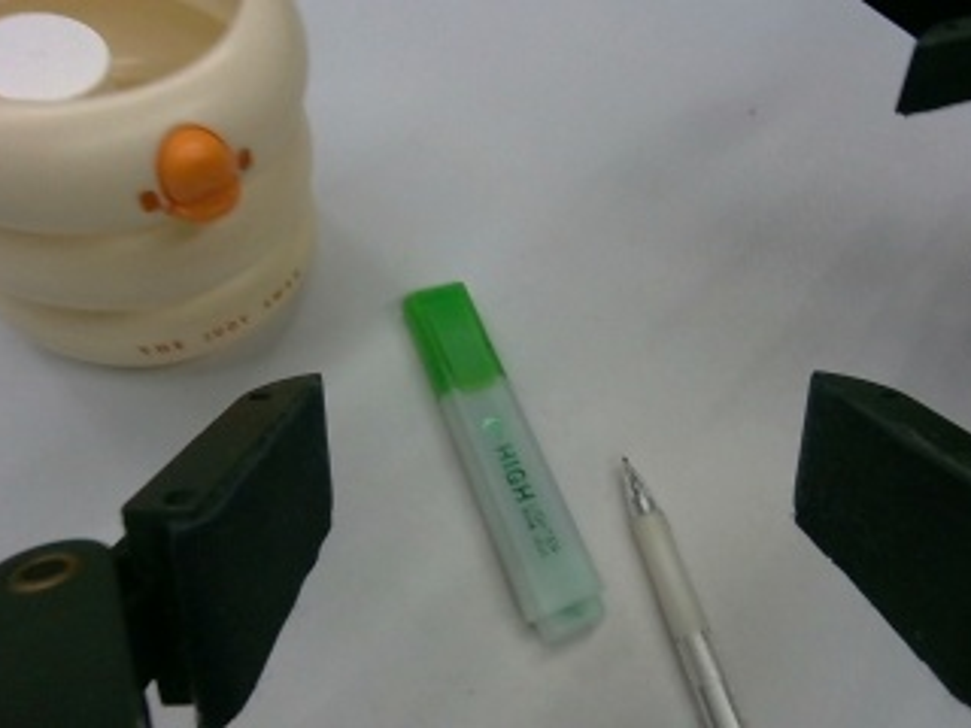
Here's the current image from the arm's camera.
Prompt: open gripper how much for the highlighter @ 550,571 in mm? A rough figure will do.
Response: Looks like 24 millimetres.

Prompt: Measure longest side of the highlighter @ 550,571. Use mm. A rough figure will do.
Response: Somewhere around 120 millimetres.

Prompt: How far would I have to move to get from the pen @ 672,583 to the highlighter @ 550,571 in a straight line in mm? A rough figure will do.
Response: The distance is about 41 millimetres.

